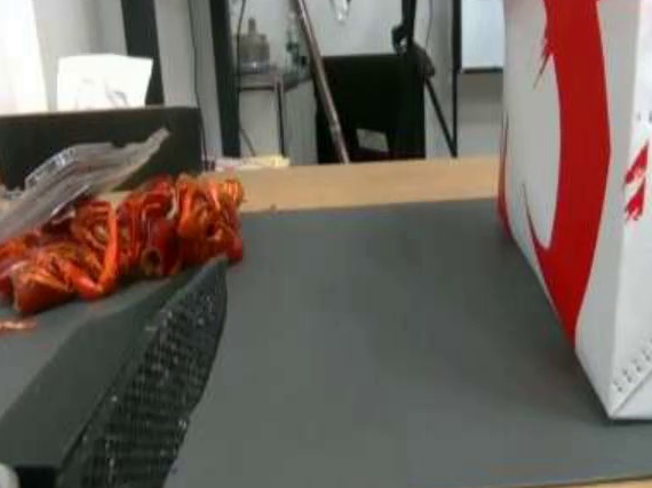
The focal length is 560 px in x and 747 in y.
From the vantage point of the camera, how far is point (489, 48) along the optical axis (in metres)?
2.505

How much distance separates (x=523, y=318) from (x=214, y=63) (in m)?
1.196

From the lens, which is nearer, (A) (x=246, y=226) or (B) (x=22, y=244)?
(B) (x=22, y=244)

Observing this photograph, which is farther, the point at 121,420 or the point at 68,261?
the point at 68,261

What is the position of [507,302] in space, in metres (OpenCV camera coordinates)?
(0.117, 0.028, 0.343)

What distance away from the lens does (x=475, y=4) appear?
2462mm

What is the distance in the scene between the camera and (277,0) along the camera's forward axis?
2.624 metres

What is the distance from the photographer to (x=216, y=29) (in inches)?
54.64

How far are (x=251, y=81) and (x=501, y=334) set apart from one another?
162.3cm

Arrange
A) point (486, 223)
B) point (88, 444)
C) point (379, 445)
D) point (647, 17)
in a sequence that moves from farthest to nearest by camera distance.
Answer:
1. point (486, 223)
2. point (379, 445)
3. point (647, 17)
4. point (88, 444)

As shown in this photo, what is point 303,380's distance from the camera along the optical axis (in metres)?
0.291

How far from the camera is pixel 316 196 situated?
0.652 m

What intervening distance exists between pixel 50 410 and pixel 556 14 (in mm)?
249

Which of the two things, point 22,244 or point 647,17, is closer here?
point 647,17

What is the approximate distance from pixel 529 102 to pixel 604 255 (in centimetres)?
10.9

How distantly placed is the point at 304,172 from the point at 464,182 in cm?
23.2

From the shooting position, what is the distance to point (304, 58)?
2.650 metres

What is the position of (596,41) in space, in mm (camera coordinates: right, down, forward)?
(112, -63, 216)

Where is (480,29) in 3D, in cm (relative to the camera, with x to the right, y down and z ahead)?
(71.8, -74.4, 248.4)

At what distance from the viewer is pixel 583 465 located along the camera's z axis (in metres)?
0.198

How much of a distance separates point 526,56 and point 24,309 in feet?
1.122

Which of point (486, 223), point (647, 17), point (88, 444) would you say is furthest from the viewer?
point (486, 223)

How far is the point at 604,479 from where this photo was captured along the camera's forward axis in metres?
0.190
